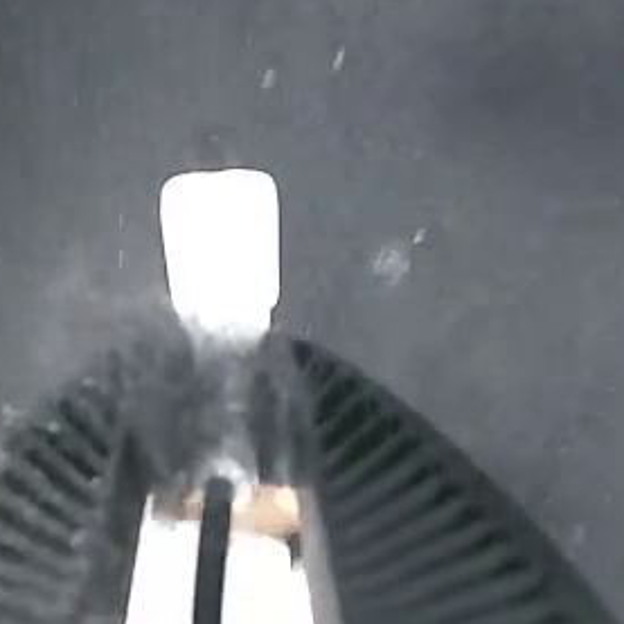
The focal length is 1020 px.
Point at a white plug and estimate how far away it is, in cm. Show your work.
Location: (219, 244)
Edges: (220, 172), (220, 341)
Apparent size = 341 - 172 = 169 px
Real size ≈ 2.1 cm
Depth = focal length * real size / apparent size = 1020 * 2.1 / 169 = 12.7 cm
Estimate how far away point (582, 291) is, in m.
0.22
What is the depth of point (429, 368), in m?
0.23
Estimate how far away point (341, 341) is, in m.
0.23
